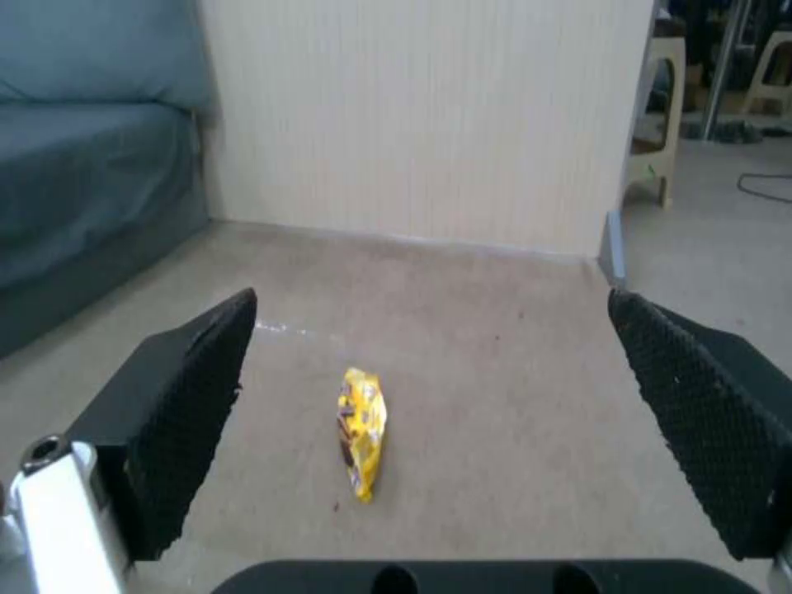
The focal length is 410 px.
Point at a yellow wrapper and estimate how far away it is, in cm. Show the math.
Pixel: (361, 403)
Edge pixels: (339, 435), (383, 435)
Span in the image = 383 − 339 = 44 px
Real span ≈ 6.9 cm
Depth = focal length × real span / span in the image = 410 × 6.9 / 44 = 64.3 cm
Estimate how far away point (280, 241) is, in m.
1.21
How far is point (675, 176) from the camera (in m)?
1.78
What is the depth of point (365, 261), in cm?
110.3
